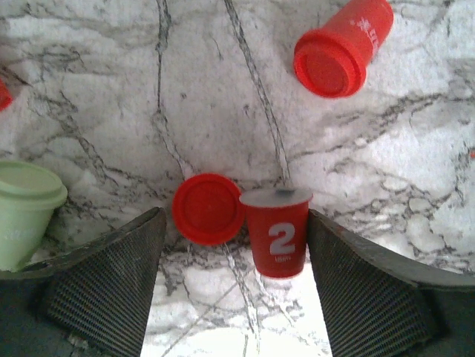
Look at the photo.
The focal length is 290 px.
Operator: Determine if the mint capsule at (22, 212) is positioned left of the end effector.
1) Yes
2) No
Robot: 1
